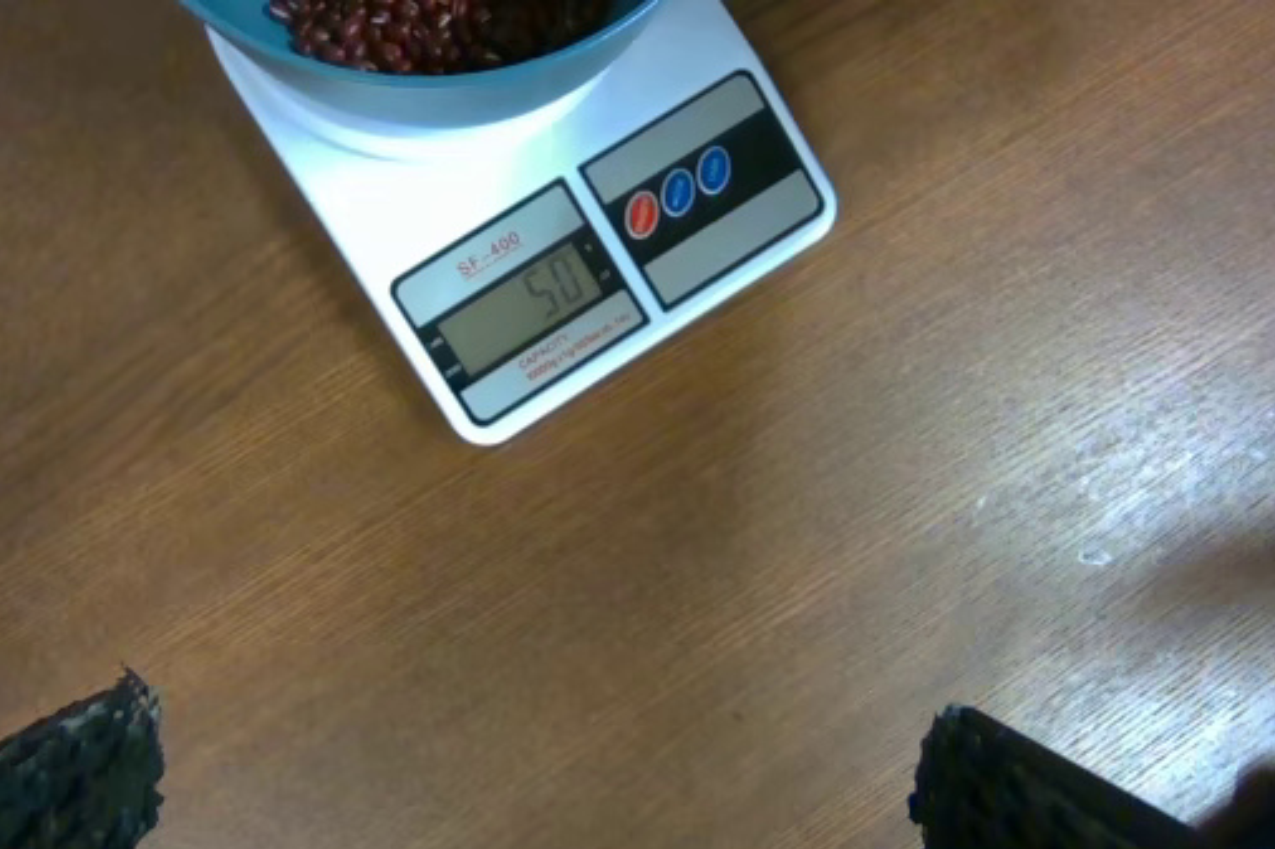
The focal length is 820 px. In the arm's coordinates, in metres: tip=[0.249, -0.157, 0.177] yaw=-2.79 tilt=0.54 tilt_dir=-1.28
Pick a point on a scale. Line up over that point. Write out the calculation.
Scale: at (548, 235)
Going straight down, the gripper lands at: (531, 599)
Offset right in the picture ≈ 0.004 m
Offset up in the picture ≈ 0.120 m
Picture right, in the arm's axes = (cos(yaw), sin(yaw)) = (cos(-2.79), sin(-2.79)) = (-0.939, -0.344)
Picture up, in the arm's axes = (-sin(yaw), cos(yaw)) = (0.344, -0.939)
Move = offset right * picture right + offset up * picture up = 0.004 * (-0.939, -0.344) + 0.120 * (0.344, -0.939) = (0.038, -0.114) m
Goal = tip + move = (0.249, -0.157) + (0.038, -0.114) = (0.287, -0.271) m
Distance to move = sqrt(0.038^2 + (-0.114)^2) = 0.120 m
Already lined up (within 0.02 m)? 0.120 >= 0.02, so no
